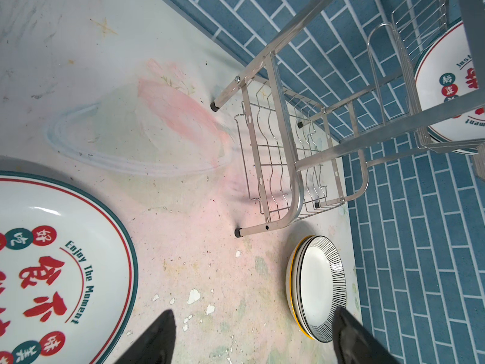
the red-lettered plate near (48,267) forward separation from the gripper tips along the gripper's pointing direction:
3.4 in
the yellow-edged plate near (293,299) forward separation from the gripper tips along the gripper's pointing direction:
7.9 in
the red-lettered plate near (48,267) lateral side relative to the gripper:
left
side offset from the gripper to the yellow-edged plate near (293,299):
right: 3.0 in
